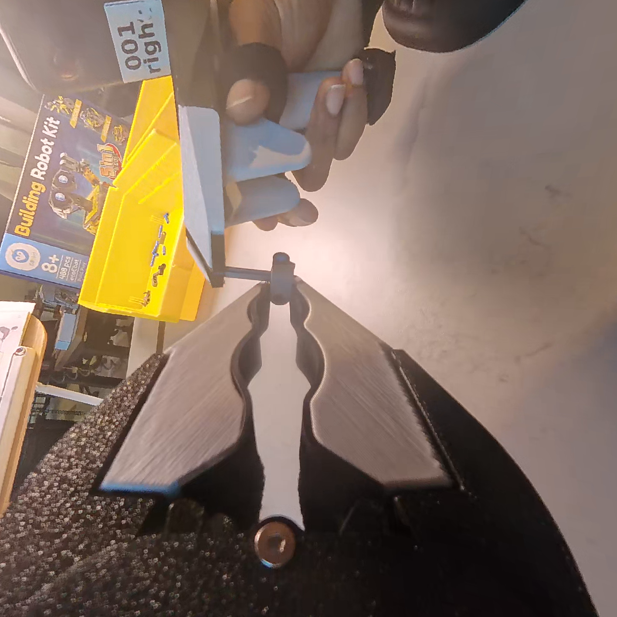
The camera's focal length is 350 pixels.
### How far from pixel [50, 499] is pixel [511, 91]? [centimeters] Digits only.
24.8

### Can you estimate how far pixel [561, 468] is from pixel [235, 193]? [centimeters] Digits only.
18.5

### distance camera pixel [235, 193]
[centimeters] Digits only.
18.3

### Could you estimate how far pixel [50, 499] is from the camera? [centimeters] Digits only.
5.7

